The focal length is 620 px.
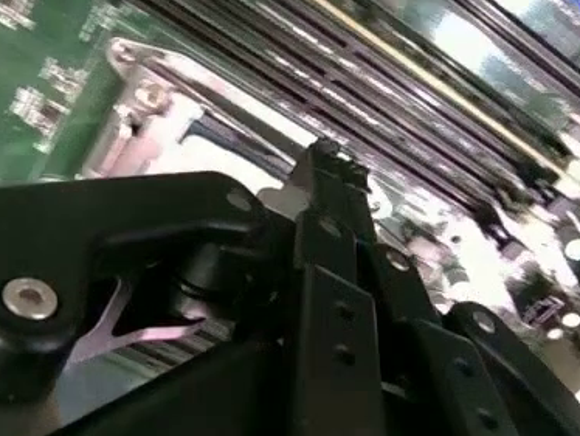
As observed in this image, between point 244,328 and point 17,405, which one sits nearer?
point 17,405

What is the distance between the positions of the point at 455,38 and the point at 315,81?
42 millimetres

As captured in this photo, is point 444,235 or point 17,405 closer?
point 17,405

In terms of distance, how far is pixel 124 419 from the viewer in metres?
0.066

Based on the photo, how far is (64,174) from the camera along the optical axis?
0.665ft

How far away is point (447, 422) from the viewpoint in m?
0.080

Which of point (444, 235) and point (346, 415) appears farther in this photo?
point (444, 235)

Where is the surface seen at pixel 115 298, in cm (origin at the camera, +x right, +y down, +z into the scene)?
(-2.7, 1.2, 9.4)

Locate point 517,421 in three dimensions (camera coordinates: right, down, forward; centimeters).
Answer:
(3.7, 3.3, 10.1)

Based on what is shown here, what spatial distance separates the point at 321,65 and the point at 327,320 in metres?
0.111

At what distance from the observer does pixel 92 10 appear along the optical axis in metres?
0.174

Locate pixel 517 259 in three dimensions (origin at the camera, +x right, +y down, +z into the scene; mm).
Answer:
(82, 15, 222)

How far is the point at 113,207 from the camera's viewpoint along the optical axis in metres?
0.094

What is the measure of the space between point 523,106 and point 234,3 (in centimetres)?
9.2

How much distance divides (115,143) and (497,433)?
14.6cm

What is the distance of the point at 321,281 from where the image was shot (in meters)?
0.095

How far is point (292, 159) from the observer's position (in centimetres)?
19.6

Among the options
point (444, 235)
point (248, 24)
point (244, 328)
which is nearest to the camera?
point (244, 328)

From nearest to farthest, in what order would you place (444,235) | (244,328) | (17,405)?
(17,405), (244,328), (444,235)

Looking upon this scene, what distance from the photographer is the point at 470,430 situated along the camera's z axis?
0.256 feet

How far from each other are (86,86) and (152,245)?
4.32 inches

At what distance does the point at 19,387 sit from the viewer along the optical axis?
0.069 m

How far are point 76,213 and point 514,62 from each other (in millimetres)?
142
